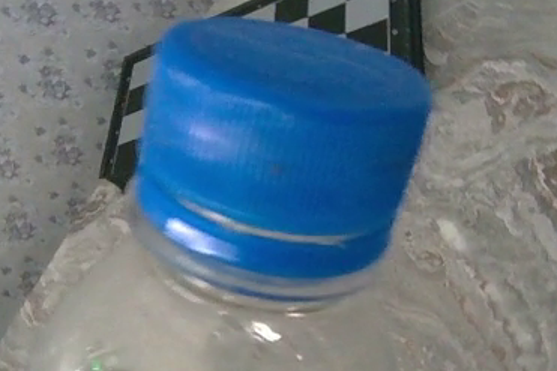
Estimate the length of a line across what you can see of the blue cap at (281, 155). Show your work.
Actual size ≈ 3.7 cm
Endpoints: (144, 121), (405, 186)
Size in the image = √((405 − 144)² + (186 − 121)²) = 269 px
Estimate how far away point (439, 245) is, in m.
0.451
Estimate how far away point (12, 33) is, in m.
0.657
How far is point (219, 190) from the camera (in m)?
0.078
